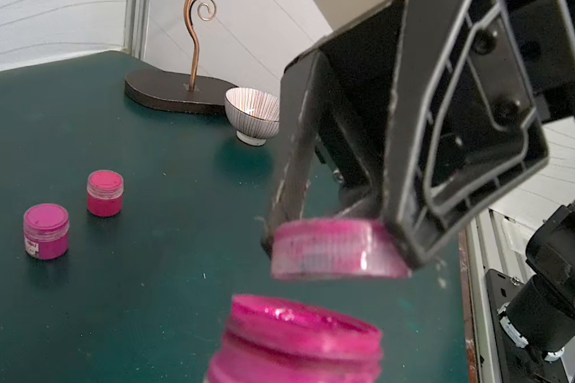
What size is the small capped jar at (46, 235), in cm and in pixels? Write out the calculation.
Physical size ≈ 4.5 cm
Opposite edges: (46, 204), (46, 260)
Apparent size = 260 - 204 = 56 px
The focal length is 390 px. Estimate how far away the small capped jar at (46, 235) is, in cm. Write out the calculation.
Depth = focal length * physical size / apparent size = 390 * 4.5 / 56 = 31.3 cm
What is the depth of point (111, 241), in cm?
37.0
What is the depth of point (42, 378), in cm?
25.7
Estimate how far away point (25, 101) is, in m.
0.517
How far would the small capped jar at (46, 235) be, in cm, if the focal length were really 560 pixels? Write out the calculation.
Depth = focal length * physical size / apparent size = 560 * 4.5 / 56 = 45.0 cm
